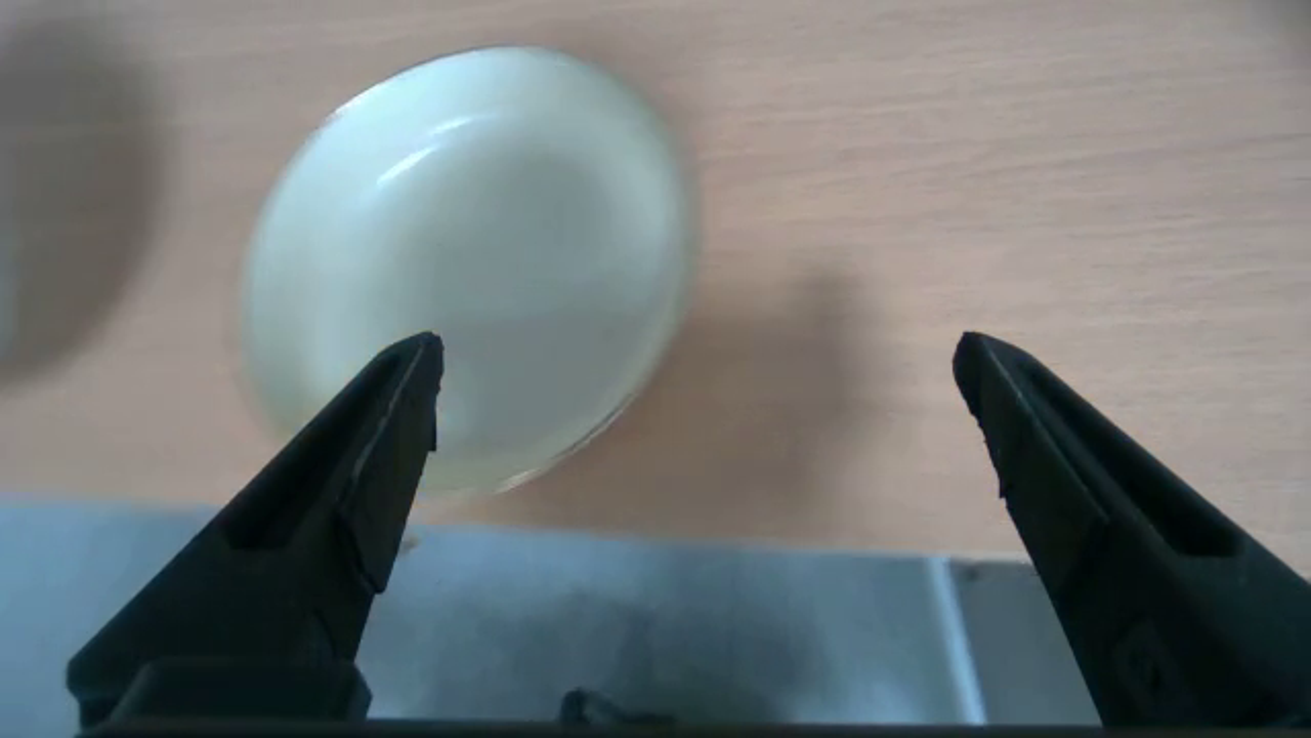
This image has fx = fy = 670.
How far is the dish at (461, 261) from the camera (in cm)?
23.6
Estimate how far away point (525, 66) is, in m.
0.24
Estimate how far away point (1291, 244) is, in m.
0.19
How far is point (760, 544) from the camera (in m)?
0.19
